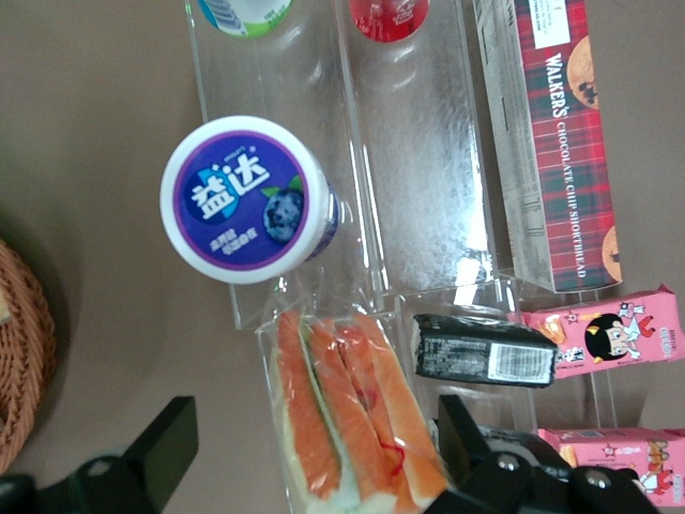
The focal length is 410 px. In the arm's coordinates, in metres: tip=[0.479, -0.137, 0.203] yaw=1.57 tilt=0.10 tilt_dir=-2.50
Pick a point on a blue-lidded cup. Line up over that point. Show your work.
Blue-lidded cup: pixel (244, 199)
Spot straight below the gripper: (321, 399)
Error right in the picture ≈ -0.020 m
Error up in the picture ≈ 0.073 m
Picture right, in the arm's axes = (cos(yaw), sin(yaw)) = (cos(1.57), sin(1.57)) = (0.001, 1.000)
Picture up, in the arm's axes = (-sin(yaw), cos(yaw)) = (-1.000, 0.001)
Move = error right · picture right + error up · picture up = -0.020 · (0.001, 1.000) + 0.073 · (-1.000, 0.001) = (-0.073, -0.020) m
Target = tip + move = (0.479, -0.137) + (-0.073, -0.020) = (0.406, -0.157) m
Length of the move = √((-0.073)² + (-0.020)²) = 0.076 m
Already lined up (within 0.02 m)? 0.076 ≥ 0.02, so no
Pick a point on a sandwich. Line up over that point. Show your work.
Sandwich: pixel (353, 413)
Spot straight below the gripper: (321, 399)
Error right in the picture ≈ 0.012 m
Error up in the picture ≈ 0.000 m
Picture right, in the arm's axes = (cos(yaw), sin(yaw)) = (cos(1.57), sin(1.57)) = (0.001, 1.000)
Picture up, in the arm's axes = (-sin(yaw), cos(yaw)) = (-1.000, 0.001)
Move = error right · picture right + error up · picture up = 0.012 · (0.001, 1.000) + 0.000 · (-1.000, 0.001) = (0.000, 0.012) m
Target = tip + move = (0.479, -0.137) + (0.000, 0.012) = (0.479, -0.125) m
Length of the move = √(0.000² + 0.012²) = 0.012 m
Already lined up (within 0.02 m)? 0.012 < 0.02, so yes
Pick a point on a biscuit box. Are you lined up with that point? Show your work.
Biscuit box: pixel (547, 129)
Spot straight below the gripper: (321, 399)
Error right in the picture ≈ 0.124 m
Error up in the picture ≈ 0.122 m
Picture right, in the arm's axes = (cos(yaw), sin(yaw)) = (cos(1.57), sin(1.57)) = (0.001, 1.000)
Picture up, in the arm's axes = (-sin(yaw), cos(yaw)) = (-1.000, 0.001)
Move = error right · picture right + error up · picture up = 0.124 · (0.001, 1.000) + 0.122 · (-1.000, 0.001) = (-0.122, 0.124) m
Target = tip + move = (0.479, -0.137) + (-0.122, 0.124) = (0.357, -0.013) m
Length of the move = √((-0.122)² + 0.124²) = 0.174 m
Lined up (within 0.02 m)? 0.174 ≥ 0.02, so no
